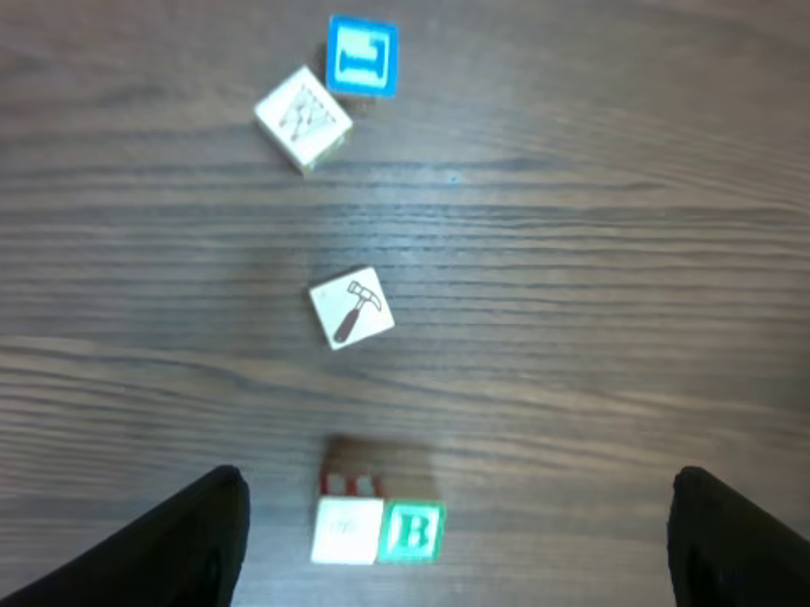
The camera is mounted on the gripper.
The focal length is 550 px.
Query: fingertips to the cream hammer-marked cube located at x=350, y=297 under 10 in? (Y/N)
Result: Y
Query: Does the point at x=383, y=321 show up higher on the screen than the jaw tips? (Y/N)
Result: Y
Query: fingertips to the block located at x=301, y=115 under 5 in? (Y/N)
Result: N
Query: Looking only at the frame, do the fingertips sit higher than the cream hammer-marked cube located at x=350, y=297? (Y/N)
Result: N
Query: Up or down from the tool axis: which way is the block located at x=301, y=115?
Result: up
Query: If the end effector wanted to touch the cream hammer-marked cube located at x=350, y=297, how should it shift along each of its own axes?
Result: left: 1.7 in, down: 1.2 in and forward: 5.8 in
